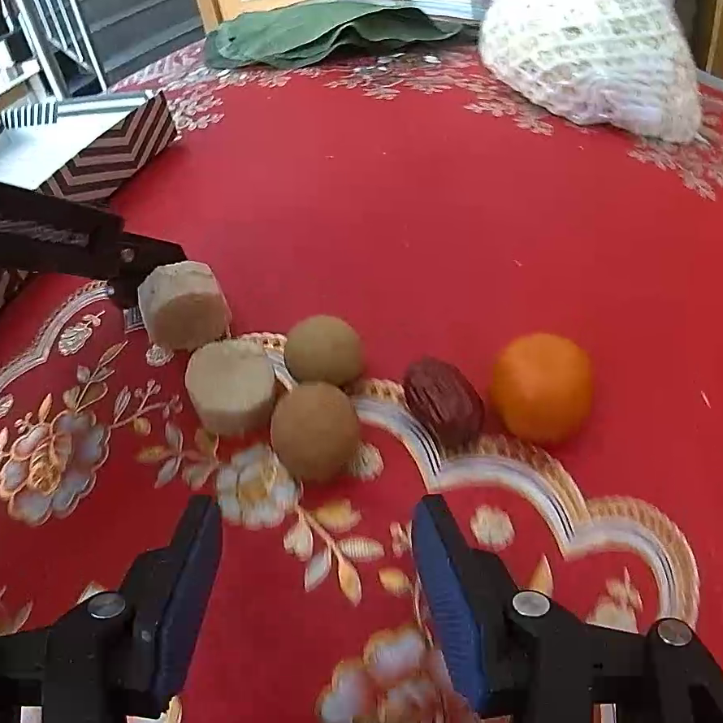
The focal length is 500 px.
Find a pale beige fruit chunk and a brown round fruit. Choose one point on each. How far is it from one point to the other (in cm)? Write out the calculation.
Pale beige fruit chunk: at (180, 298), depth ≈ 16.3 cm
Brown round fruit: at (315, 422), depth ≈ 13.6 cm
Offset across the image ≈ 5.9 cm
Depth offset = 16.3 − 13.6 = 2.7 cm
Straight-line distance = √(offset across the image² + depth offset²) = √(5.9² + 2.7²) = 6.5 cm
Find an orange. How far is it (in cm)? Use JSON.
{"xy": [541, 389], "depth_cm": 12.8}
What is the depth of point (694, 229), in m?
0.19
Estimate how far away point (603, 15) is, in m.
0.20
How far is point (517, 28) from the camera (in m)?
0.24
